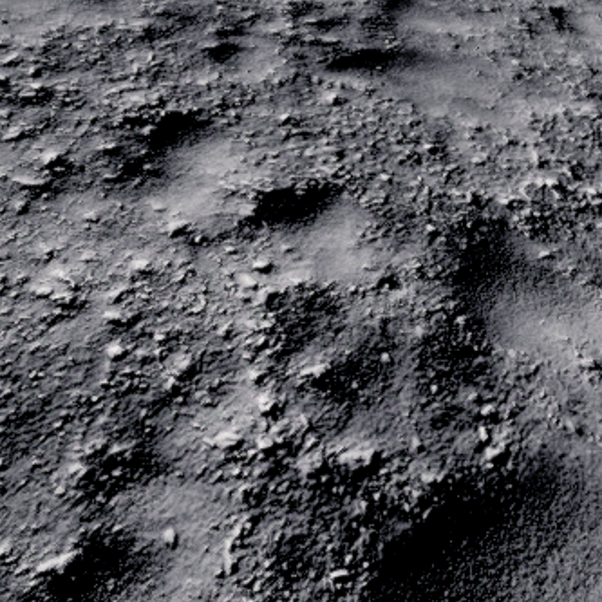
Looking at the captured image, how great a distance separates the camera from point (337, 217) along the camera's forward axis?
3.61 metres

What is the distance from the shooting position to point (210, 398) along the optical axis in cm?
261

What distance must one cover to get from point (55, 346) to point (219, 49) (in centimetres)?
326

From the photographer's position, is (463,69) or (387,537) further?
(463,69)

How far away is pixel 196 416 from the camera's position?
254 cm

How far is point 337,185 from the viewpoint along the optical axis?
383 centimetres

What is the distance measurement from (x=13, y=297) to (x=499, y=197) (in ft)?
10.5

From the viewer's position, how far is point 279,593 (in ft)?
7.29

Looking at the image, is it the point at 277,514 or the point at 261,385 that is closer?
the point at 277,514

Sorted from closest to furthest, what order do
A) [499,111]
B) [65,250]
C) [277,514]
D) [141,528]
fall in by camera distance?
1. [141,528]
2. [277,514]
3. [65,250]
4. [499,111]

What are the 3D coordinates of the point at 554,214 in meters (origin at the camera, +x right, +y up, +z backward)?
(1.68, 0.63, -4.19)

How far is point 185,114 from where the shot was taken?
3965 mm

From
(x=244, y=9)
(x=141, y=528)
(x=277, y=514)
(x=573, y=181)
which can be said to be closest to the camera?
(x=141, y=528)

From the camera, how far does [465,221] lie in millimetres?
3899

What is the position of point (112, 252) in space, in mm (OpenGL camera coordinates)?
(-1010, 262, -2984)

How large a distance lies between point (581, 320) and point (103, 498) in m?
2.69

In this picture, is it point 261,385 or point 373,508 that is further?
point 261,385

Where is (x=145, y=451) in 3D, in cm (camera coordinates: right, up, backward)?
(-64, -59, -238)

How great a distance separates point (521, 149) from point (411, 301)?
215cm

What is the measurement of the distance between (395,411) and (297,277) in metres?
0.84

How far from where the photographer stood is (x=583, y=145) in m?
4.96

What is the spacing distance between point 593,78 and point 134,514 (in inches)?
234

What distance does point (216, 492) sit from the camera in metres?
2.37
